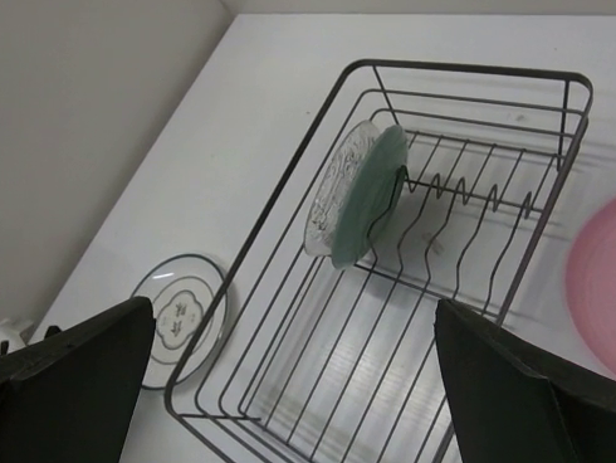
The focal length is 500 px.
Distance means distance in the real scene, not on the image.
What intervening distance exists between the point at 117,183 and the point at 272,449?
0.548m

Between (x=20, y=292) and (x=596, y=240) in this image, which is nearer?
(x=596, y=240)

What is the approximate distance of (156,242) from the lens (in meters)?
0.733

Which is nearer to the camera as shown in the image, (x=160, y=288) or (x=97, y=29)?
(x=160, y=288)

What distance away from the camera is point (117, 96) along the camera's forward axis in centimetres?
80.7

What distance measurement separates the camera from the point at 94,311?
2.396 feet

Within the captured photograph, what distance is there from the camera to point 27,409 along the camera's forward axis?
83 millimetres

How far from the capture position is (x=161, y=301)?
66.8cm

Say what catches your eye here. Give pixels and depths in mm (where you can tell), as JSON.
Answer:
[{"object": "rack", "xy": [448, 186], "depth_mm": 535}, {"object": "small clear wavy-edged plate", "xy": [332, 186]}, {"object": "small teal-blue plate", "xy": [382, 193], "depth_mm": 456}]

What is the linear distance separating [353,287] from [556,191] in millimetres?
227

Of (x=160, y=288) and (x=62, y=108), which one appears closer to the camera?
(x=160, y=288)

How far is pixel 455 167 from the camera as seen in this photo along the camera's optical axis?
1.776ft

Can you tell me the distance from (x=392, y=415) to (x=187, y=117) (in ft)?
1.968

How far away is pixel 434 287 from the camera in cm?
48.8

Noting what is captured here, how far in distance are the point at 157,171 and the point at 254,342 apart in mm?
381

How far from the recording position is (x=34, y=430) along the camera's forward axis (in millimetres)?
85

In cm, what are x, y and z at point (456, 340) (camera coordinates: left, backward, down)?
(-3.8, -12.5, 2.8)

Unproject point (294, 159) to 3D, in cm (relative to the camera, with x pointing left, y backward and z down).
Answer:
(1.4, -51.2, -7.4)
